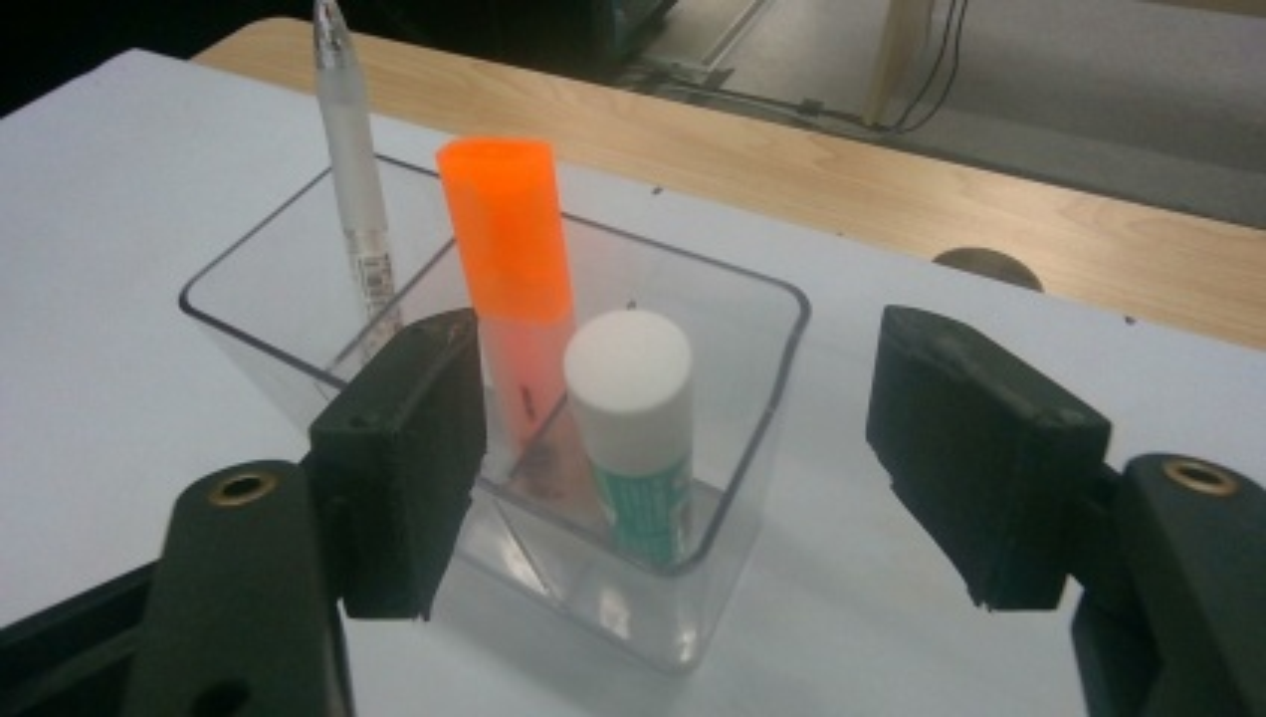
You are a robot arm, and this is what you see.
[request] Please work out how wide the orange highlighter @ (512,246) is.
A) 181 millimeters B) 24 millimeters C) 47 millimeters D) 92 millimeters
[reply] B) 24 millimeters
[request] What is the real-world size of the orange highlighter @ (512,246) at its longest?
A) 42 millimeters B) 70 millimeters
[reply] B) 70 millimeters
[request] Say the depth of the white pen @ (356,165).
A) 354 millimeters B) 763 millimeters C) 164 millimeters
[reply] C) 164 millimeters
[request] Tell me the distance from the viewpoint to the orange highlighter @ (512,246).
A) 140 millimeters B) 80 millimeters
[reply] A) 140 millimeters
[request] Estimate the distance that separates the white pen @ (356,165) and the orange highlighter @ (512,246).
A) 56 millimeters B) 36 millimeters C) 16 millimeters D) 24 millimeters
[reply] A) 56 millimeters
